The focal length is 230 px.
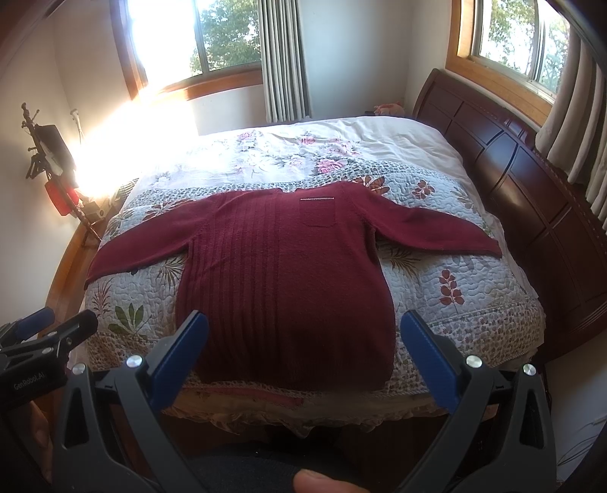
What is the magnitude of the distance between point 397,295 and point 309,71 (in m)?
1.969

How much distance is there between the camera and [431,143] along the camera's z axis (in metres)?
1.029

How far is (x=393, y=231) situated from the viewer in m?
0.583

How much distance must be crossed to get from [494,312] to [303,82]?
203.3cm

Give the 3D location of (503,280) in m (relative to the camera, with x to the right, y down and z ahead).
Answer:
(0.531, 0.084, 0.450)

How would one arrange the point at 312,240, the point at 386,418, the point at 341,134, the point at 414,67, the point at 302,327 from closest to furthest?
the point at 302,327 < the point at 312,240 < the point at 386,418 < the point at 341,134 < the point at 414,67

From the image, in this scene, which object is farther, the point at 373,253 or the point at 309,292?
the point at 373,253

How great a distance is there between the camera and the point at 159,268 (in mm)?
520

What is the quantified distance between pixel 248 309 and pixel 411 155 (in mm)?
1055

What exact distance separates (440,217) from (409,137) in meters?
0.741

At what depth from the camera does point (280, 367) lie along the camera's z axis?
0.435 m

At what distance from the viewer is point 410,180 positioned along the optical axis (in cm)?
67.9

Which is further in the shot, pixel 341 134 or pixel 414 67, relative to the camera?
pixel 414 67

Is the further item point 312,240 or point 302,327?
point 312,240

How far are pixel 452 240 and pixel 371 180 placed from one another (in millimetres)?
314

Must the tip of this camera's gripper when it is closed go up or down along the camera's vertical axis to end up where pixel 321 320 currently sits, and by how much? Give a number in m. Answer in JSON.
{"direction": "down", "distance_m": 0.102}

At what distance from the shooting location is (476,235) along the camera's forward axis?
1.777 feet

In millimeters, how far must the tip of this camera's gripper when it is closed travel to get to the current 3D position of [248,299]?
338

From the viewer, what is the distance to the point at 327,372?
0.429m

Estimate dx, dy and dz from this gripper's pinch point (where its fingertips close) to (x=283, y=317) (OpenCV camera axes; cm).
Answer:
(-4.1, 9.6, 29.9)

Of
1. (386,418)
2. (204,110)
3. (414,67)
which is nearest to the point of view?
(386,418)

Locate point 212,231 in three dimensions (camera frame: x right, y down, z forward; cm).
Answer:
(-23.5, -4.2, 55.6)

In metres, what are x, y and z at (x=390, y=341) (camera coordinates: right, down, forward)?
(0.182, 0.196, 0.442)

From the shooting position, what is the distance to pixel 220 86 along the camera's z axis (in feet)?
5.456

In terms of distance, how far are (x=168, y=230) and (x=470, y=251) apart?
0.838 metres

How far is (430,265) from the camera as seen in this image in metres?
0.549

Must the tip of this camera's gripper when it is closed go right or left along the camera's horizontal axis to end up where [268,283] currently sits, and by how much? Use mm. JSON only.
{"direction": "left", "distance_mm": 75}
